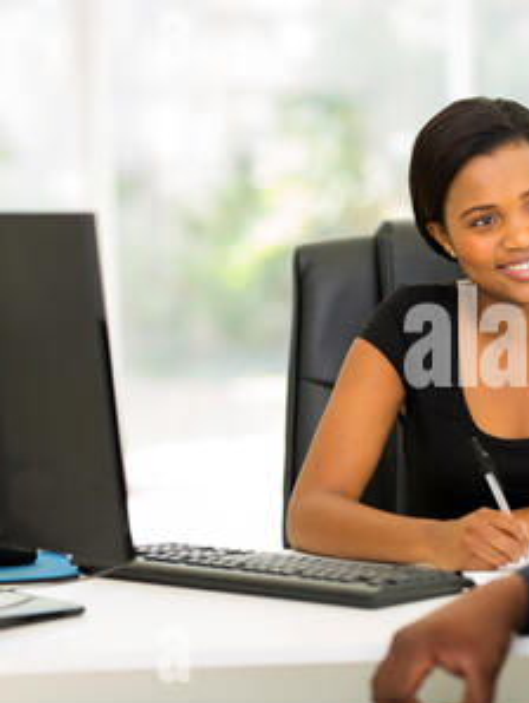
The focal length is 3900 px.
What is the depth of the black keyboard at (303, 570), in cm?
379.1
